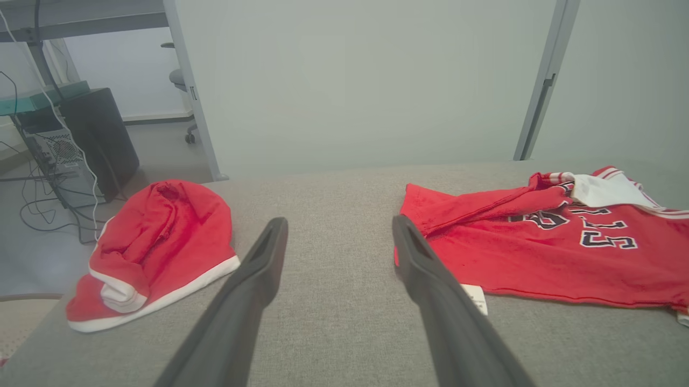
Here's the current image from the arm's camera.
pixel <505, 267> distance from viewpoint	28 cm
measured depth of the computer case at pixel <96, 139>	121 cm
camera-nearest of pixel <335, 252> and pixel <107, 180>	pixel <335, 252>
more distant: pixel <136, 217> or pixel <590, 287>	pixel <136, 217>
